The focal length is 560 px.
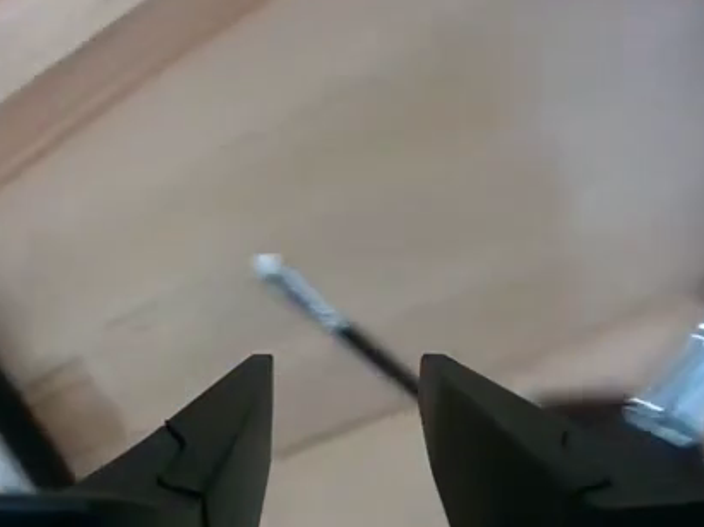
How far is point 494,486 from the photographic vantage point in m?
0.076

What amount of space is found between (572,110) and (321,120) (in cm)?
7.9

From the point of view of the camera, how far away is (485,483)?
3.12 inches

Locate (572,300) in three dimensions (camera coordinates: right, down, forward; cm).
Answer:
(7.4, 1.3, 19.4)

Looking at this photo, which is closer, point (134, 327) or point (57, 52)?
point (57, 52)

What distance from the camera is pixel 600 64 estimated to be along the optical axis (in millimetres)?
177

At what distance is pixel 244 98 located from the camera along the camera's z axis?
18.5 centimetres

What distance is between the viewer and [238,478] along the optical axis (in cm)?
7.0

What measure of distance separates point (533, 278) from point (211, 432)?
0.147 m

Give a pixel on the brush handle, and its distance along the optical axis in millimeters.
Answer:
(338, 322), 200 millimeters

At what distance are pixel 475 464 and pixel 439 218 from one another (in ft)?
0.385

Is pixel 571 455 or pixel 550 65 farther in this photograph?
pixel 550 65

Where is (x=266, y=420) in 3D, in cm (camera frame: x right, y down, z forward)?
(-1.4, 2.6, 9.0)

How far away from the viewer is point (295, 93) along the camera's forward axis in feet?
0.602

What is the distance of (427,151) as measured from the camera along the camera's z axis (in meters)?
0.185

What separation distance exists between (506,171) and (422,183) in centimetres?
2.7

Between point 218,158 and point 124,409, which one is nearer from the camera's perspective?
point 218,158

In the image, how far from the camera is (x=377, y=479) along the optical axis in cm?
21.4
